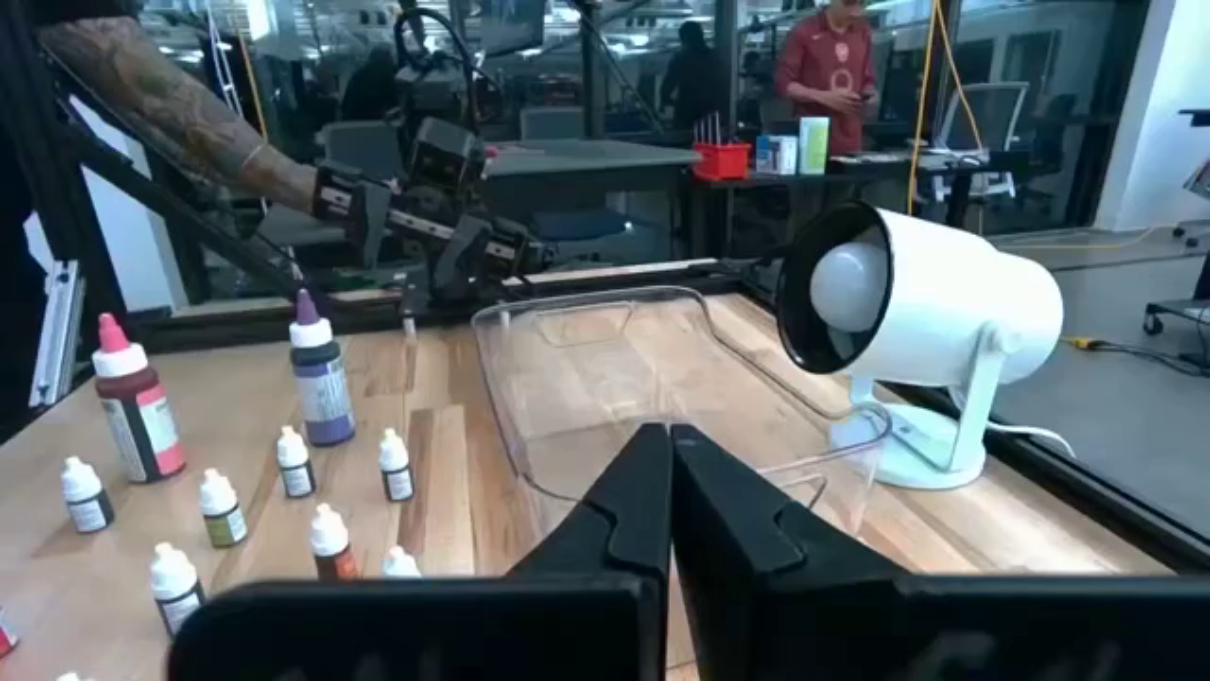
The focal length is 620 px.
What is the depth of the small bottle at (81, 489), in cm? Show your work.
Physical size: about 4.8 cm
Opposite edges: (68, 458), (99, 528)
Size in pixels = sqrt((99 - 68)^2 + (528 - 458)^2) = 77 px
Distance = focal length * physical size / size in pixels = 620 * 4.8 / 77 = 38.6 cm
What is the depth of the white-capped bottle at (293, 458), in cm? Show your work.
Physical size: about 4.9 cm
Opposite edges: (286, 425), (302, 495)
Size in pixels = sqrt((302 - 286)^2 + (495 - 425)^2) = 72 px
Distance = focal length * physical size / size in pixels = 620 * 4.9 / 72 = 42.2 cm
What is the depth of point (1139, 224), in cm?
364.9
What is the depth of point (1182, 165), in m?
3.566
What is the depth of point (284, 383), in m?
0.584
